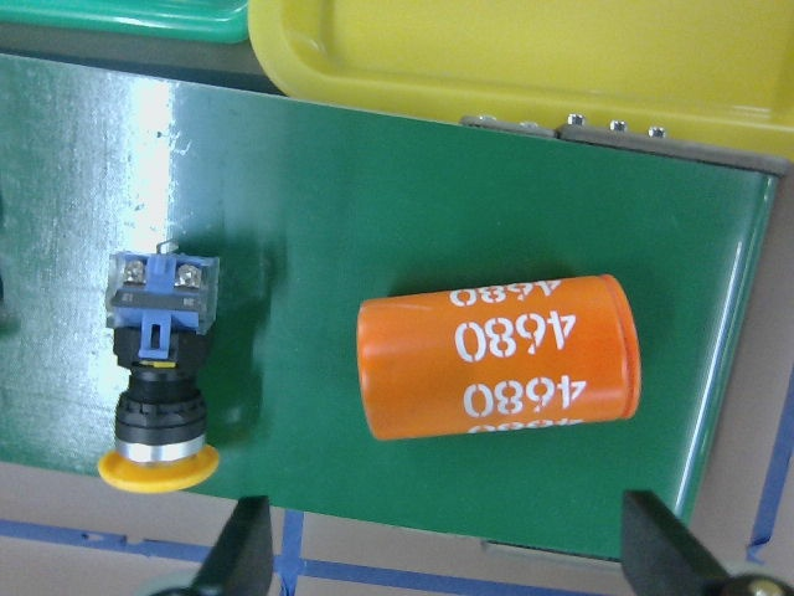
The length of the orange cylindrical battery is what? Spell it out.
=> nine centimetres
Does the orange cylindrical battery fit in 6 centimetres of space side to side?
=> yes
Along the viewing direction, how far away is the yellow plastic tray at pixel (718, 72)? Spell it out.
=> twenty-five centimetres
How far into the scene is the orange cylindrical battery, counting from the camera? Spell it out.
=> eighteen centimetres
